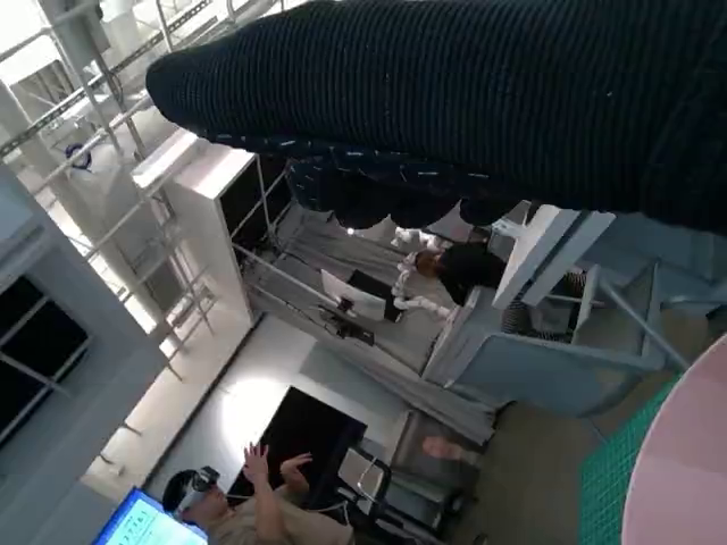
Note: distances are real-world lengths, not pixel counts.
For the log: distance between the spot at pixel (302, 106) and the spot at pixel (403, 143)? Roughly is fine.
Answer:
0.02 m
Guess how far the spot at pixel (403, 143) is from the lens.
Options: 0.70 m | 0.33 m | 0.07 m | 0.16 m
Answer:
0.07 m
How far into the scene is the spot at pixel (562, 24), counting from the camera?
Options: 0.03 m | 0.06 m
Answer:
0.06 m
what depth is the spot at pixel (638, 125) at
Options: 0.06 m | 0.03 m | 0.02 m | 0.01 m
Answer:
0.06 m
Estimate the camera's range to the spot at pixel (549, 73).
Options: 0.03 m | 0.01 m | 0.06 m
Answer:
0.06 m
